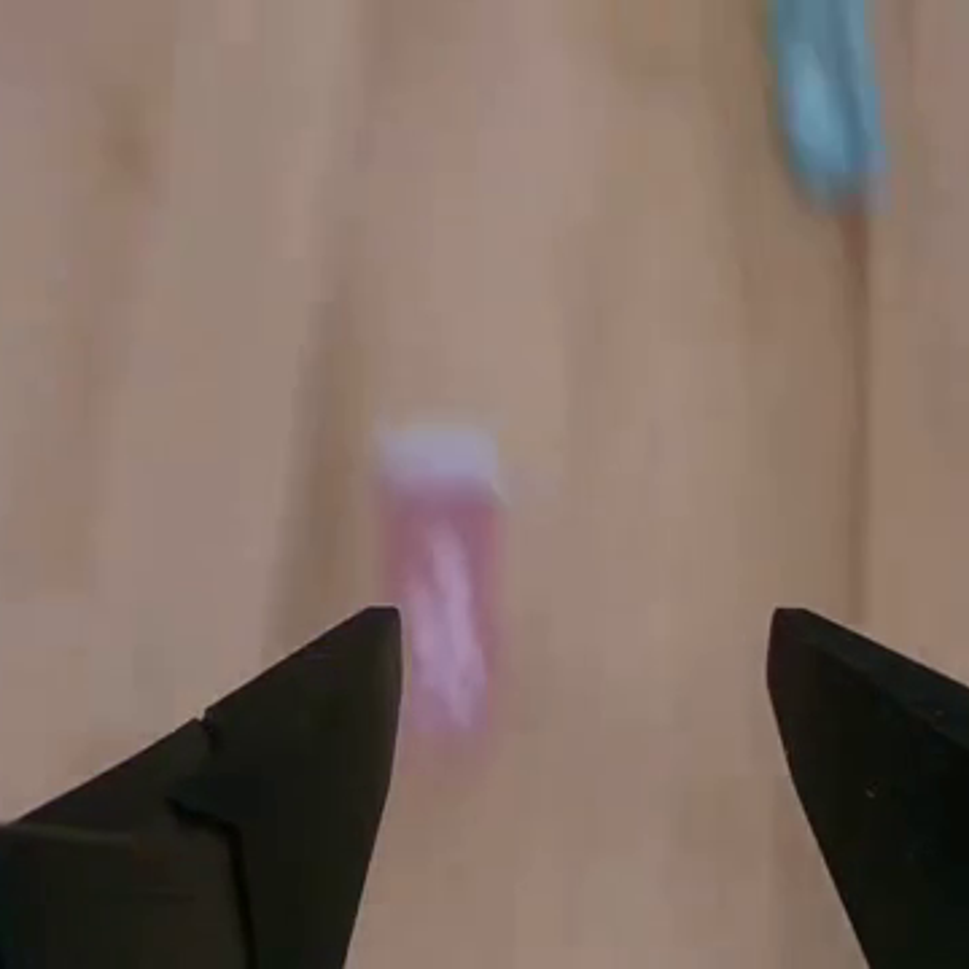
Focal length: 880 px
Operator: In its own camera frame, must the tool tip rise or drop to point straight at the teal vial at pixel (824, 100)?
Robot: up
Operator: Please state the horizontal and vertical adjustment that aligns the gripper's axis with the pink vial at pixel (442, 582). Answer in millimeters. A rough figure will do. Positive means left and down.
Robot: 27, 34
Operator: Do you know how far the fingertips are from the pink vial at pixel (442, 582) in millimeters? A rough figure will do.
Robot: 93
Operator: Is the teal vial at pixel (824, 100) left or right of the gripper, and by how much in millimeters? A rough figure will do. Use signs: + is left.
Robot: -69
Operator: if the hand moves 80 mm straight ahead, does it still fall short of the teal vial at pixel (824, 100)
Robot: yes
